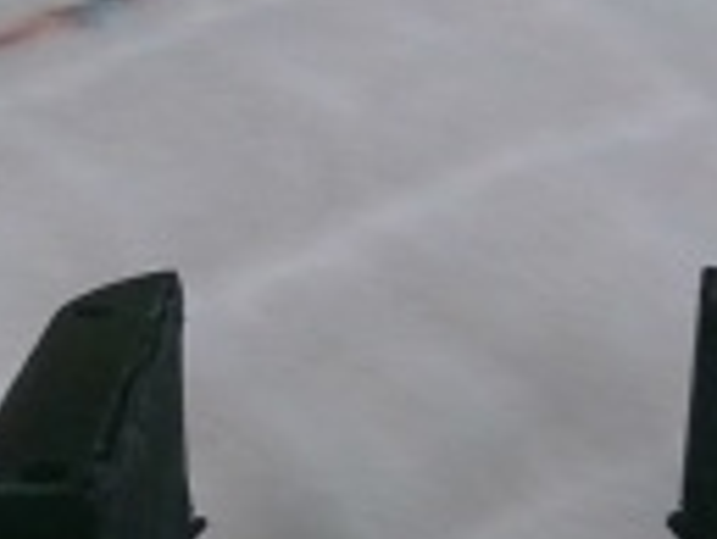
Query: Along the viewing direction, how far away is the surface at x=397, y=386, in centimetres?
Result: About 16.5 cm
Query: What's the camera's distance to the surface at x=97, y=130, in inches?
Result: About 7.2 in
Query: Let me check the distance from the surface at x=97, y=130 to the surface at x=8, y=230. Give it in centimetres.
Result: About 2.2 cm
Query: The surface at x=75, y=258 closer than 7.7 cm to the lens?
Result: No
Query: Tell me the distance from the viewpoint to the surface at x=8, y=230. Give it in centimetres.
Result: About 17.2 cm
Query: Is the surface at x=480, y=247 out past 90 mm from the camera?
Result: Yes
